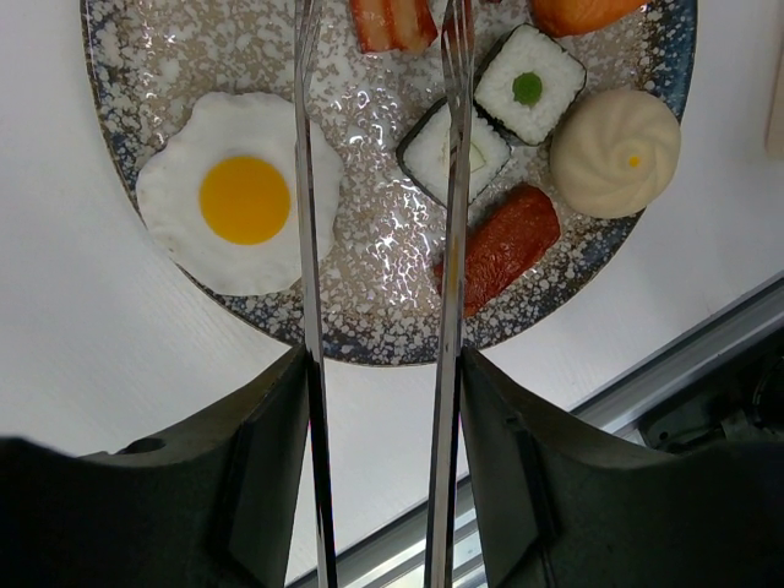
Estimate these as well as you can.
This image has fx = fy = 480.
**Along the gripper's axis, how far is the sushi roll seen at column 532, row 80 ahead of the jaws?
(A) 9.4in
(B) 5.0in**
(B)

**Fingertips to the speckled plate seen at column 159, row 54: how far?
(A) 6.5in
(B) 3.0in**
(A)

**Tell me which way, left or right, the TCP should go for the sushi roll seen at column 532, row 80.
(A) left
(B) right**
(B)

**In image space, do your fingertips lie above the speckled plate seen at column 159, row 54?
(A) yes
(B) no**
(B)

